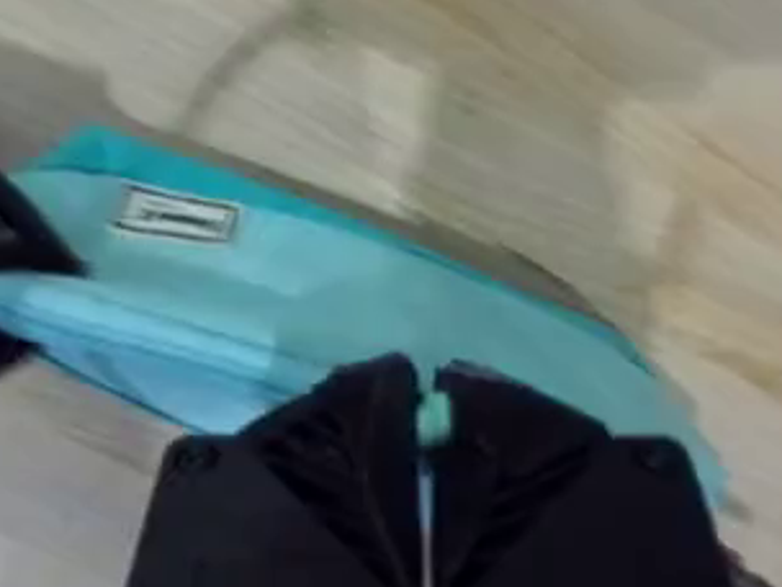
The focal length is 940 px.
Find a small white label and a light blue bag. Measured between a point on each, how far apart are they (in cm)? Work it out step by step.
Small white label: pixel (171, 214), depth ≈ 26.8 cm
Light blue bag: pixel (250, 289), depth ≈ 25.3 cm
Offset in the image plane ≈ 3.3 cm
Depth offset = 26.8 - 25.3 = 1.5 cm
Straight-line distance = √(offset in the image plane² + depth offset²) = √(3.3² + 1.5²) = 3.6 cm
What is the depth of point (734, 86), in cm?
31.6
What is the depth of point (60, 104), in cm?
31.0
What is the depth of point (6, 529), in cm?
34.5
